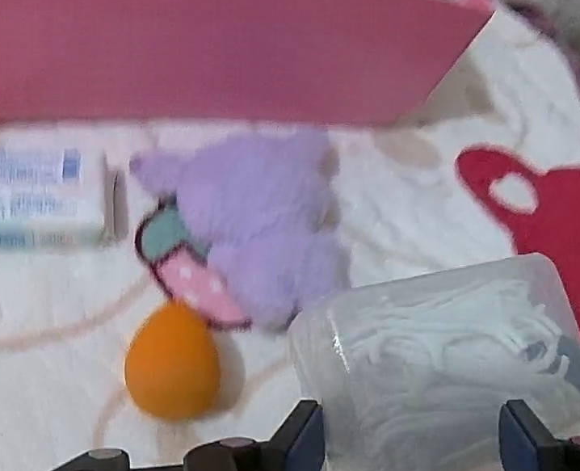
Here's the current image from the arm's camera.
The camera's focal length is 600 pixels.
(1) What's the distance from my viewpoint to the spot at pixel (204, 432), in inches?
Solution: 9.6in
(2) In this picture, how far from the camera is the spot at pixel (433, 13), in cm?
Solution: 30.0cm
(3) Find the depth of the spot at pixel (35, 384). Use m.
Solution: 0.232m
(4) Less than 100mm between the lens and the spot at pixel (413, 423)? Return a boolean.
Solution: false
